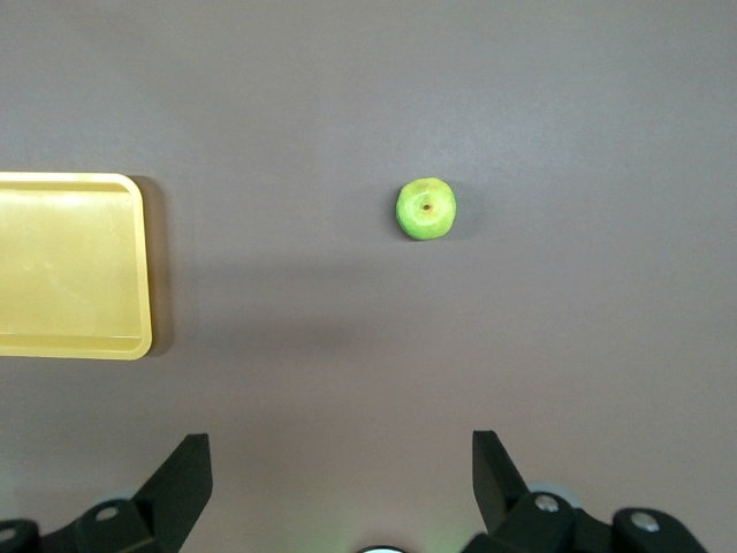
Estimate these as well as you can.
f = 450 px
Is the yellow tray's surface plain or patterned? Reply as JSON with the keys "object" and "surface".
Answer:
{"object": "yellow tray", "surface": "plain"}
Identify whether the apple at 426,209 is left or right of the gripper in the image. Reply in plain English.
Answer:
It's right for the apple at 426,209.
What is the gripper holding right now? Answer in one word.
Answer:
Nothing
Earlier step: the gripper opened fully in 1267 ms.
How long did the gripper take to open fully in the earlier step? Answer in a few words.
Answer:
It took 1267 ms
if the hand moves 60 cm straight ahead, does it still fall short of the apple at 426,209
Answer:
no
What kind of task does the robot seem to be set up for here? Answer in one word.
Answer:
Sorting
